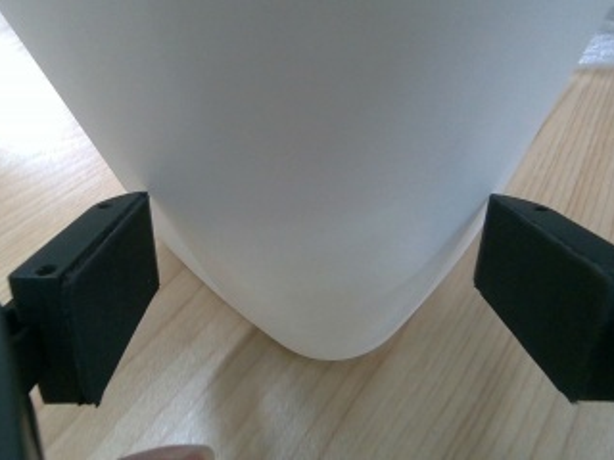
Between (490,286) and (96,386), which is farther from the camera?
(490,286)

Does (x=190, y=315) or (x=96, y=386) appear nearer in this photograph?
(x=96, y=386)

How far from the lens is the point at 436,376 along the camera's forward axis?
0.403 ft

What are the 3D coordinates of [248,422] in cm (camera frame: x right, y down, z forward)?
(-1.7, 5.5, 11.8)

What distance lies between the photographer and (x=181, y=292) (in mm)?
144

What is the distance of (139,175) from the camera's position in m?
0.10

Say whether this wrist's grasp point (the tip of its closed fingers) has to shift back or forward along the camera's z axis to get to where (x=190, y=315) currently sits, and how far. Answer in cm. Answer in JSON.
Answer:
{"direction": "forward", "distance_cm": 3.0}

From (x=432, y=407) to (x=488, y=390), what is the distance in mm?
17

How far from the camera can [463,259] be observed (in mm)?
141

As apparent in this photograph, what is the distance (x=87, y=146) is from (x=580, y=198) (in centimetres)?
20.9

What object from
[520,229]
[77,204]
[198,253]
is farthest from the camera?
[77,204]

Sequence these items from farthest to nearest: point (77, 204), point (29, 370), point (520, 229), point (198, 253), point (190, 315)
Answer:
point (77, 204), point (190, 315), point (198, 253), point (520, 229), point (29, 370)

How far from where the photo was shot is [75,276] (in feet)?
0.22

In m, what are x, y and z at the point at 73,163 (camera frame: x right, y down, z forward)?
(-0.106, -0.030, 0.185)

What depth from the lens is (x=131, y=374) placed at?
0.13 metres

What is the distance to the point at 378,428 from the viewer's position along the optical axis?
116 millimetres

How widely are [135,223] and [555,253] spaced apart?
3.34 inches

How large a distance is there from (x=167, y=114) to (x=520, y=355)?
118 millimetres

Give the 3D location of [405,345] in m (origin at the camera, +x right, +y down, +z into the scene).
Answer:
(0.030, 0.036, 0.129)

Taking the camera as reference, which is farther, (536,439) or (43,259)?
(536,439)

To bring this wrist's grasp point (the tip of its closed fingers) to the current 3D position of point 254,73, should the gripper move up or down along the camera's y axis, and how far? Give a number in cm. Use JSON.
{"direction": "up", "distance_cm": 2.1}

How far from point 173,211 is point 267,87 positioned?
1.75 inches

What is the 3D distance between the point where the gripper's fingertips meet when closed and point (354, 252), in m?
0.02

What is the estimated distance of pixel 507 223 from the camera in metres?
0.09

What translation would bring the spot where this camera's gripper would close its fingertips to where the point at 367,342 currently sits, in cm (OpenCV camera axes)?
(1.7, 3.8, 1.6)

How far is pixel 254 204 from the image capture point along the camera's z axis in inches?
3.47

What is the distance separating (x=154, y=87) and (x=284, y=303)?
5.8cm
